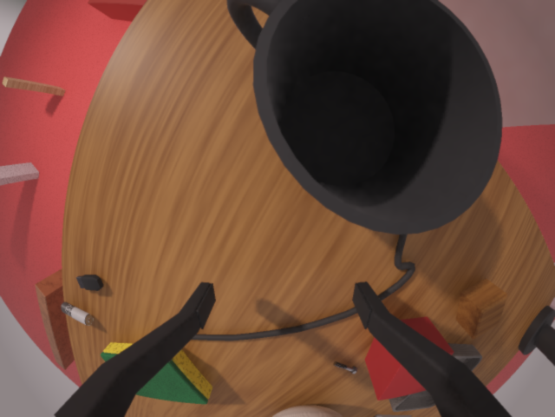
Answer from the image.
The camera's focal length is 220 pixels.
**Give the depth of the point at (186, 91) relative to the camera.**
Somewhere near 12.0 centimetres.

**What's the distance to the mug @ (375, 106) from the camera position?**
11.3 centimetres, roughly.

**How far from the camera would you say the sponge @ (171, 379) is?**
I'd estimate 14.5 centimetres.

